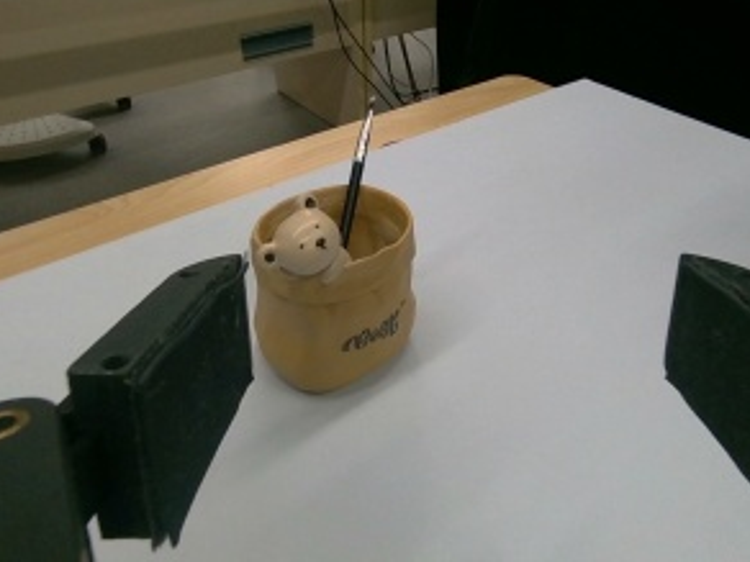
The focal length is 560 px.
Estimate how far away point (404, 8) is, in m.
1.68
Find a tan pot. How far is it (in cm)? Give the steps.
Pixel: (335, 316)
Endpoints: (259, 291), (410, 286)
Size in pixels = √((410 - 259)² + (291 - 286)²) = 151 px
Physical size ≈ 7.2 cm
Distance from the camera = focal length × physical size / size in pixels = 560 × 7.2 / 151 = 26.7 cm
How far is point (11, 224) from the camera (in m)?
1.47
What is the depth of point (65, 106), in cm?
127.0
